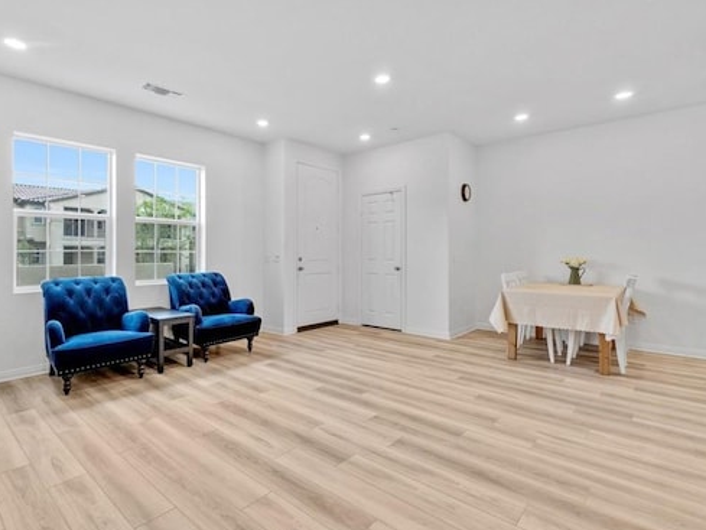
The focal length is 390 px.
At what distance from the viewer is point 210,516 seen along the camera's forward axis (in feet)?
5.77

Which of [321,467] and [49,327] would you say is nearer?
[321,467]

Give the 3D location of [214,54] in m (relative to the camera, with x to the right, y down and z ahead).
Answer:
(-1.14, -1.73, 3.06)

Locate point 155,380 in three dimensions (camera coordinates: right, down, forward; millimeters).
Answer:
(-1826, 1056, 3509)

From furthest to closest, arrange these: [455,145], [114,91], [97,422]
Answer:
[455,145], [114,91], [97,422]

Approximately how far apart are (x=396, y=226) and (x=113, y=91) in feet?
13.1

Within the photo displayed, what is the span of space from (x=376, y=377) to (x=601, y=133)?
4.25 meters

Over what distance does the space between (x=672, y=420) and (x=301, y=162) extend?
485 cm

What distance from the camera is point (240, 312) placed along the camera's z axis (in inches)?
185

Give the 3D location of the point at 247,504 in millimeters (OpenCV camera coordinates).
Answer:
(-501, 1115, 1853)

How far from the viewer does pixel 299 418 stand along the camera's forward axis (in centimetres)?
283

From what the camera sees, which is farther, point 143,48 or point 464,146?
point 464,146

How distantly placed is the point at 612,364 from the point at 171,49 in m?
5.15

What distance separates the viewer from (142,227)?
4.44 meters

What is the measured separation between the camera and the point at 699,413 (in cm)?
317

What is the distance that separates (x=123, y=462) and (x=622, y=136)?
6085mm

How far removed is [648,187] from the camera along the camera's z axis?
16.5 feet

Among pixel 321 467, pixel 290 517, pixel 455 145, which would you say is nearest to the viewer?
pixel 290 517

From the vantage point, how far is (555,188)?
5.61 metres

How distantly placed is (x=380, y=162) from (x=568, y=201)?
262 centimetres

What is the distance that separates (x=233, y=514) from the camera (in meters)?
1.78

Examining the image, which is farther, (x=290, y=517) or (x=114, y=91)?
(x=114, y=91)

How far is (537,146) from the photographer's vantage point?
5.73m
